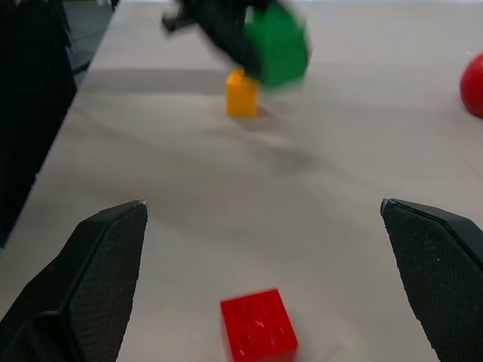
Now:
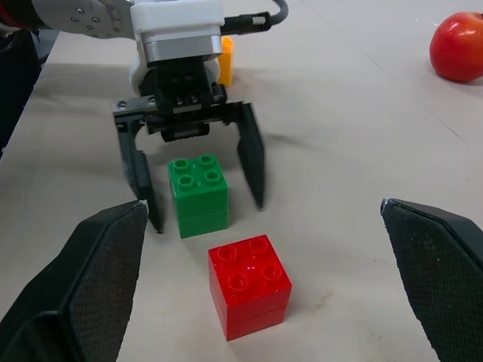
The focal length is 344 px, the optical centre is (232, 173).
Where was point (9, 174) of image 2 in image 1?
[42, 201]
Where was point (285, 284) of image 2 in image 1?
[291, 345]
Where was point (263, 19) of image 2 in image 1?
moved
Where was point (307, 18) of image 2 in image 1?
[335, 44]
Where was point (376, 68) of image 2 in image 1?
[403, 102]
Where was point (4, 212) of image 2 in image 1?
[35, 240]
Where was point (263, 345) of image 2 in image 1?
out of view
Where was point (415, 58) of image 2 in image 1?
[444, 91]
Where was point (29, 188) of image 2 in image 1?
[59, 216]
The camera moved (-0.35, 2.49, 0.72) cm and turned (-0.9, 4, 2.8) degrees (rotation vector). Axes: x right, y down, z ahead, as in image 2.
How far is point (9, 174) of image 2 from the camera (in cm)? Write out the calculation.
Match in image 1: (42, 201)
Lens distortion: small
Without the rotation = (42, 201) rotated by (0.9, -4, -2.8) degrees = (11, 207)
Parallax in y = 207 - 174 = 33 px
Pixels from centre = 207 - 173 = 34 px
Depth = (focal length * move down - pixels from centre * move ahead) / parallax = (344 * 2.49 - 34 * 0.72) / 33 = (856.56 - 24.48) / 33 = 832.08 / 33 = 25.2 cm
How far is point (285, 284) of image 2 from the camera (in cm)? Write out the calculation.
Match in image 1: (291, 345)
Lens distortion: small
Without the rotation = (291, 345) rotated by (0.9, -4, -2.8) degrees = (274, 334)
Parallax in y = 334 - 284 = 50 px
Pixels from centre = 334 - 173 = 161 px
Depth = (focal length * move down - pixels from centre * move ahead) / parallax = (344 * 2.49 - 161 * 0.72) / 50 = (856.56 - 115.92) / 50 = 740.64 / 50 = 14.8 cm
